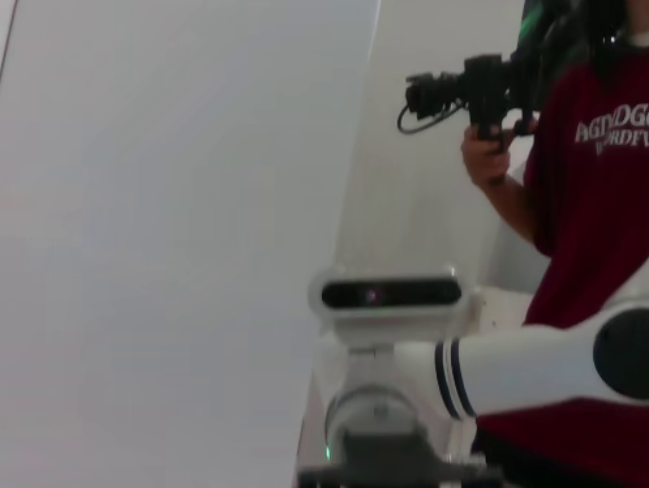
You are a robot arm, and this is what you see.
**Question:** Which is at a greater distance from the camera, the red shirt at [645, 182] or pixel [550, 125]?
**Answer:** Pixel [550, 125], by depth.

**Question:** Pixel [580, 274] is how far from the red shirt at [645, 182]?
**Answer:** It comes to 0.145 meters.

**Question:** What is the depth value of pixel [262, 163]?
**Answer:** Around 0.847 meters.

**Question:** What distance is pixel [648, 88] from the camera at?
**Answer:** Roughly 1.037 meters.

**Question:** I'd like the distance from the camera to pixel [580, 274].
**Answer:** That's 1.065 meters.

